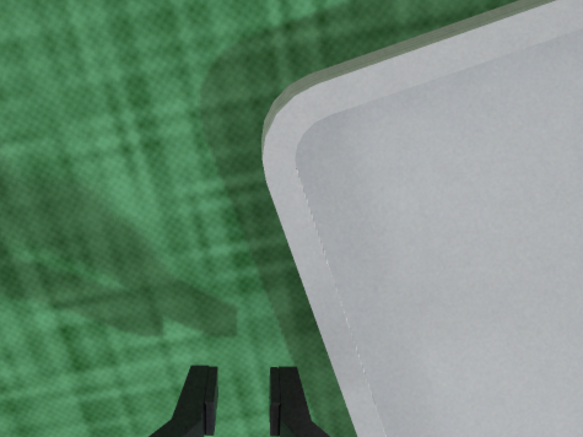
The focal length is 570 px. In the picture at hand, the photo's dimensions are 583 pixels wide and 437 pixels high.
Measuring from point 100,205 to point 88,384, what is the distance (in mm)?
57

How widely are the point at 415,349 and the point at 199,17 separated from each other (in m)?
0.105

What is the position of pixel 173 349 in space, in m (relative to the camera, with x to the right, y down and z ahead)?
(-0.034, 0.037, 0.161)

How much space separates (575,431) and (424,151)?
10.3cm

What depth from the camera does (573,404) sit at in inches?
6.81

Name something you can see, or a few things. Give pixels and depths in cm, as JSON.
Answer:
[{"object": "tray", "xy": [490, 251], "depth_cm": 15.3}]

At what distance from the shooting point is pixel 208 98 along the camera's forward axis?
136 mm

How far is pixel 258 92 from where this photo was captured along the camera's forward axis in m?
0.137

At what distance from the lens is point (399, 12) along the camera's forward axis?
0.434 feet

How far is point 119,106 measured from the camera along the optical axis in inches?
5.34

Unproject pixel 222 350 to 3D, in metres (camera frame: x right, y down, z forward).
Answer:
(-0.020, 0.038, 0.162)

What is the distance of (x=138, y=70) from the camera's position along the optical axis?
133mm

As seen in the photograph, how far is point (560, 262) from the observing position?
155 mm

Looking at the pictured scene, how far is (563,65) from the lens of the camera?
0.447ft
